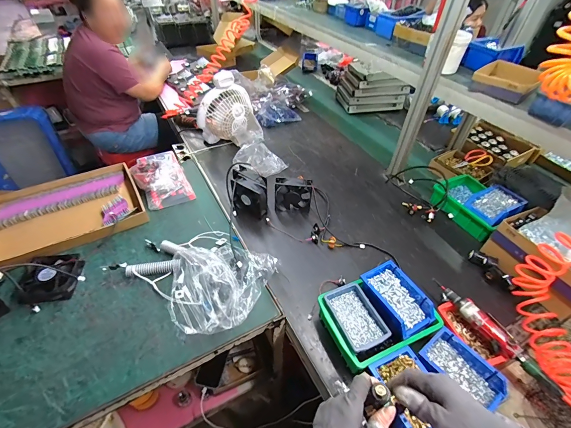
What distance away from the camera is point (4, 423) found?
557 millimetres

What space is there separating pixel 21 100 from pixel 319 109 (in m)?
1.78

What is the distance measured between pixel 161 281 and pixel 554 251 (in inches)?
38.89

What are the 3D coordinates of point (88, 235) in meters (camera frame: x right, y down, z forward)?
(-0.579, 0.062, 0.860)

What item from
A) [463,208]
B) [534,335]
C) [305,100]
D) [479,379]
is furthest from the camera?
[305,100]

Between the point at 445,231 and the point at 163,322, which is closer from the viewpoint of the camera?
the point at 163,322

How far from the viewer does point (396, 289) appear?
0.70 meters

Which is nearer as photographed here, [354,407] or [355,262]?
[354,407]

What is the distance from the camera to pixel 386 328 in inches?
24.89

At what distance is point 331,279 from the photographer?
814mm

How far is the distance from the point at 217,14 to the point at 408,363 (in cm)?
250.5

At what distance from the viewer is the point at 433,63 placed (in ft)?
2.84

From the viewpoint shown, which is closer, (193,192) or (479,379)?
(479,379)

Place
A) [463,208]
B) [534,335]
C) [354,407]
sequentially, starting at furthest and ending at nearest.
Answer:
[463,208] > [534,335] > [354,407]

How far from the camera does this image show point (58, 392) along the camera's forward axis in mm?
598

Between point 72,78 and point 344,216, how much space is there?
1394mm

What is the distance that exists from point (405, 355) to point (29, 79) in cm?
228.2

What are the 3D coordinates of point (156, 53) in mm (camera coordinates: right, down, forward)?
(-754, -932, 1702)

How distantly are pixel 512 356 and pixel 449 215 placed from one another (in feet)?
1.59

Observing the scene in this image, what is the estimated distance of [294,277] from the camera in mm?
817

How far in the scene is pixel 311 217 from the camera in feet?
3.23

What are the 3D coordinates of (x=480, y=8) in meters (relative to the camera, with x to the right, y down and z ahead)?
(1.091, -1.147, 1.635)

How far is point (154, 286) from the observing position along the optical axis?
0.77 m
